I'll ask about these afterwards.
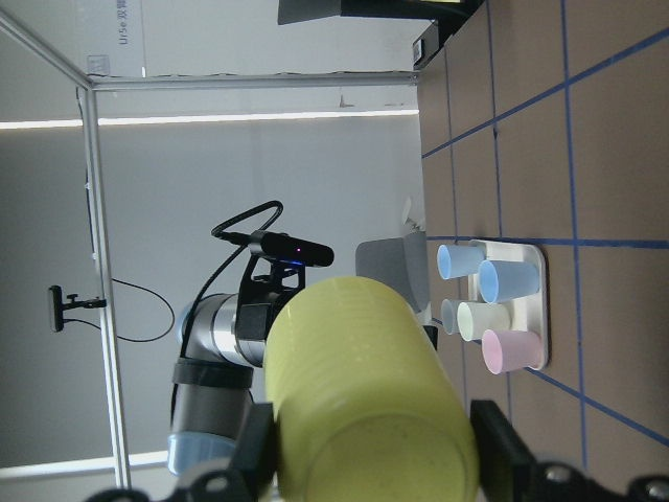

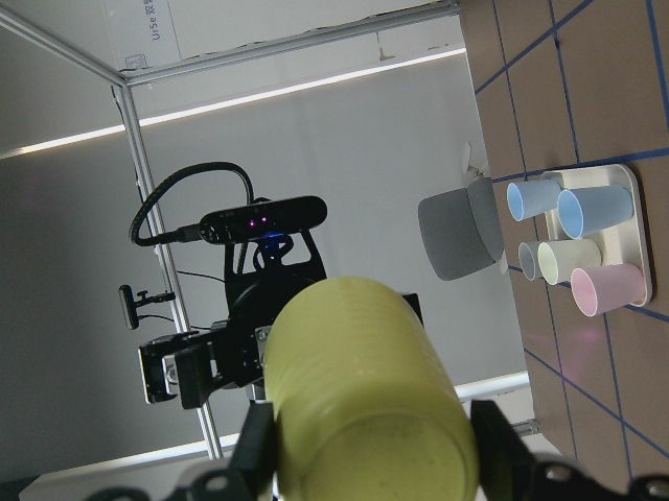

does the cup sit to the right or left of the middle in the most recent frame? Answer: right
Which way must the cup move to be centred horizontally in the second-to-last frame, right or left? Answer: left
